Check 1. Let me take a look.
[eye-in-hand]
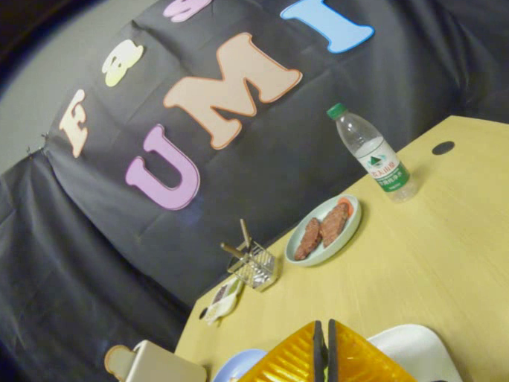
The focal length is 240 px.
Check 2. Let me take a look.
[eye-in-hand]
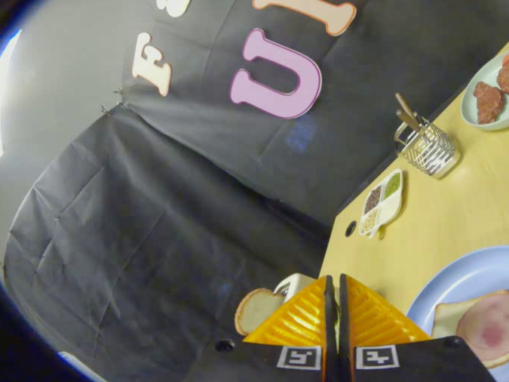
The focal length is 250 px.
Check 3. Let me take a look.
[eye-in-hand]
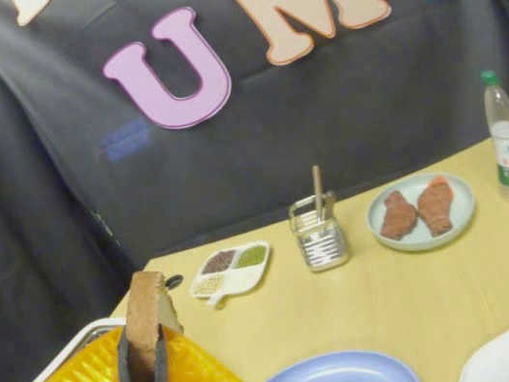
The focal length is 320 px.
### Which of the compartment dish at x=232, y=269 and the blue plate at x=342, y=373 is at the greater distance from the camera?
compartment dish

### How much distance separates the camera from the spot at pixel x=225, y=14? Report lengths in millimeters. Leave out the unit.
678

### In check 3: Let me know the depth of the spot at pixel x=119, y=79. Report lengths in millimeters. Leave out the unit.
779

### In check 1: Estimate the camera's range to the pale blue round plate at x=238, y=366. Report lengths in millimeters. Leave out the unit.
315

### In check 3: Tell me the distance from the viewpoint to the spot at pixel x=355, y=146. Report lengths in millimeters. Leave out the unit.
791

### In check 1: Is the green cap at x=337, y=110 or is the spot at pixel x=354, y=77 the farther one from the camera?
spot at pixel x=354, y=77

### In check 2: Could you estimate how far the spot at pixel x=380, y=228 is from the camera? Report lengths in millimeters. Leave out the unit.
484

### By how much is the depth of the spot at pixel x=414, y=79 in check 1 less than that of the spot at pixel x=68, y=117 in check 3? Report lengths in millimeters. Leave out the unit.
271

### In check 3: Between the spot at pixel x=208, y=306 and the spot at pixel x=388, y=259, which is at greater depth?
spot at pixel x=208, y=306

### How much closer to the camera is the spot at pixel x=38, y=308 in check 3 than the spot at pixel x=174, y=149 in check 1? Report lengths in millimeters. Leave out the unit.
227

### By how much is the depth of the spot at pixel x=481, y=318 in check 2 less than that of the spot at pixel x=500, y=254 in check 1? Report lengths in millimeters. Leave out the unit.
26

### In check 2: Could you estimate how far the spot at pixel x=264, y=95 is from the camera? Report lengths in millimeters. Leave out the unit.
804

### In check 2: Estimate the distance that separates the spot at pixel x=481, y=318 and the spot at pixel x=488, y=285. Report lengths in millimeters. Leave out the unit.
47

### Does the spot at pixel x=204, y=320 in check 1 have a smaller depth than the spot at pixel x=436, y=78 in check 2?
No.

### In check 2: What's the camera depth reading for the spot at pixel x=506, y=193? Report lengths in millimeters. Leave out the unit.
187

